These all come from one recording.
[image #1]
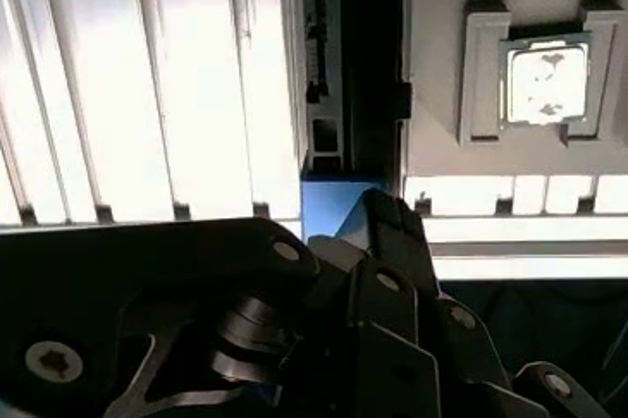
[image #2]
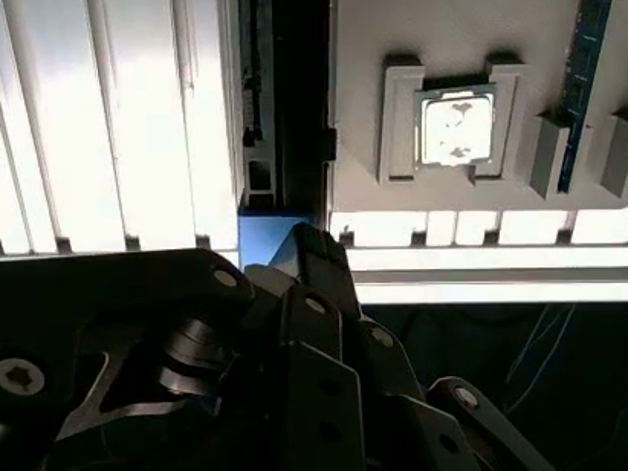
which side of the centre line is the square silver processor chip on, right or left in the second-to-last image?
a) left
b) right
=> b
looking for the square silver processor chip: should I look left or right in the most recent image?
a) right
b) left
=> a
